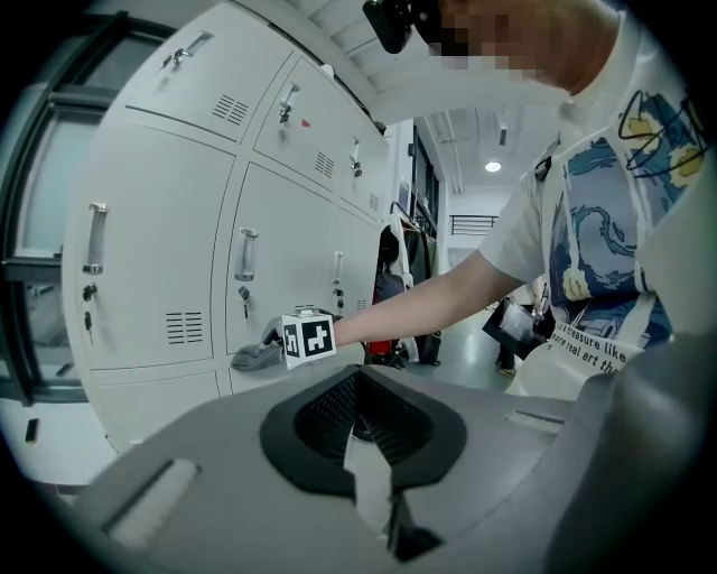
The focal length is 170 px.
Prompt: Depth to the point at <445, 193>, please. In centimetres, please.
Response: Depth: 522.4 centimetres.

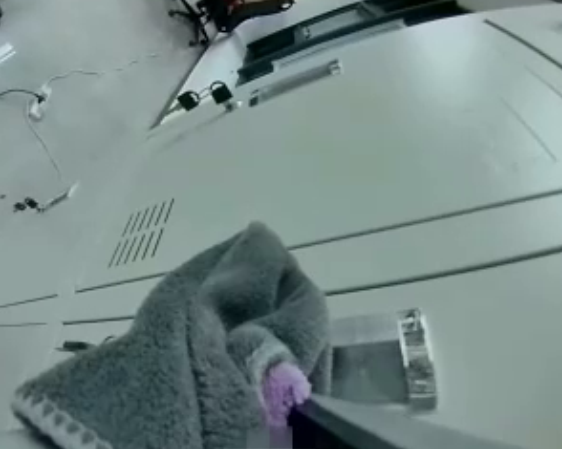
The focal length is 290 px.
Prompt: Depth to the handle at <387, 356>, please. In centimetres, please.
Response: Depth: 10.7 centimetres.

